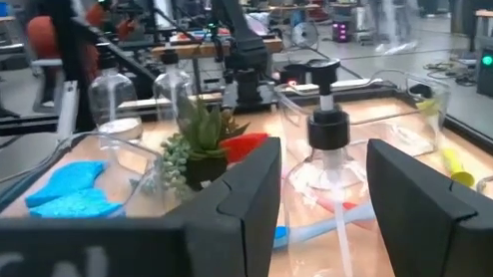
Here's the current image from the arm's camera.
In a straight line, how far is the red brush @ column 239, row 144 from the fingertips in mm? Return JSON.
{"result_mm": 310}
